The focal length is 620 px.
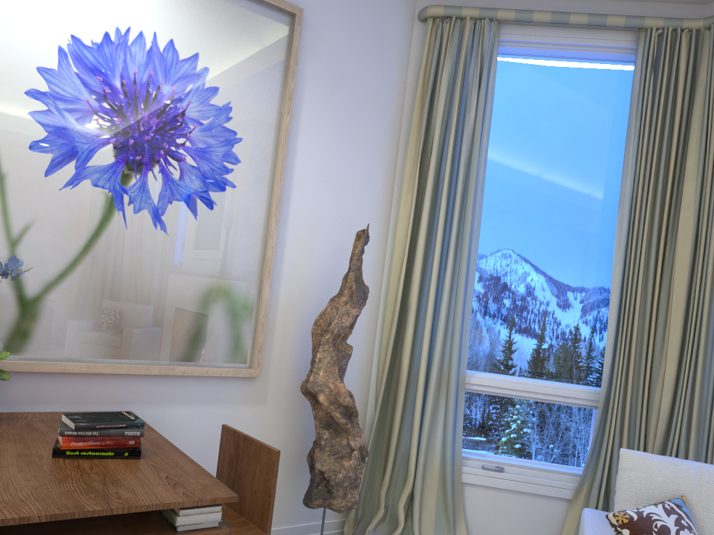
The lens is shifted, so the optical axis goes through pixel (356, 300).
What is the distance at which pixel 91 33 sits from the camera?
201 centimetres

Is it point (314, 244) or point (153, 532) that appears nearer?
point (153, 532)

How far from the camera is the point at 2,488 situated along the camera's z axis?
131cm

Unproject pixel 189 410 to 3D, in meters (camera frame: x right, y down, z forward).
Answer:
(-0.63, 0.41, 2.31)

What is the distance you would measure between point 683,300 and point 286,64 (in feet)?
6.07

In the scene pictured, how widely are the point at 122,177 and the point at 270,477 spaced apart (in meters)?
1.12

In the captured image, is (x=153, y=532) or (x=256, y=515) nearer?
(x=153, y=532)

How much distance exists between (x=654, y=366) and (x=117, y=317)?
2127 mm

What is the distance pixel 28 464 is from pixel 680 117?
8.74 ft

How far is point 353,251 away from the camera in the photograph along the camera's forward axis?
2.47 meters

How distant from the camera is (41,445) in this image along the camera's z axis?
1.65m

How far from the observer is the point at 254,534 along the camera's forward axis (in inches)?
71.8

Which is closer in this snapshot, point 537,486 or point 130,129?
point 130,129

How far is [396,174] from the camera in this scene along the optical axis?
9.14 ft

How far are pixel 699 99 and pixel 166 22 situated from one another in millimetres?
2109

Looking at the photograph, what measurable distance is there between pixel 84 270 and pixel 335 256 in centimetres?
100

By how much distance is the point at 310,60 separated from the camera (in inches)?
98.2

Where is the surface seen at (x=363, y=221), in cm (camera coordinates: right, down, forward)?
(3, -35, 270)

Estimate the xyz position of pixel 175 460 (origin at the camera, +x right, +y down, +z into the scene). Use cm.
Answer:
(-49, 43, 165)

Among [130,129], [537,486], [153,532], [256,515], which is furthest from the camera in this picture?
[537,486]

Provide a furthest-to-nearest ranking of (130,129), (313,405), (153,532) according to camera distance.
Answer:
(313,405)
(130,129)
(153,532)

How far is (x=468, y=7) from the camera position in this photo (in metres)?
2.67

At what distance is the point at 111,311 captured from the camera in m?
2.11
